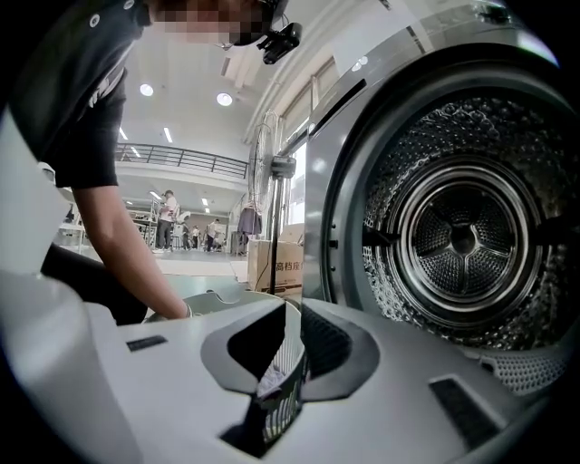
### Compared with the spot at pixel x=233, y=179, is the spot at pixel x=408, y=156 closer to the camera? True or false?
True

### Are the camera and the spot at pixel x=346, y=178 separated by more than 40 centimeters? True or false?
False

### Is the spot at pixel x=167, y=211 or the spot at pixel x=395, y=239 the nearer one?
It's the spot at pixel x=395, y=239.

### Distance between the spot at pixel x=395, y=239 and the spot at pixel x=233, y=179 please
No need to be exact.
Estimated: 502 centimeters.

### What depth would a depth sensor at the camera report for the spot at pixel x=312, y=149? No need to be exact.
30 centimeters.

### Compute the norm of the vector from the spot at pixel x=309, y=185 to the spot at pixel x=408, y=156. No need to be exact.
Around 37 centimeters.

### What is the depth value of the spot at pixel x=309, y=185? No need to be exact.
The depth is 30 centimeters.

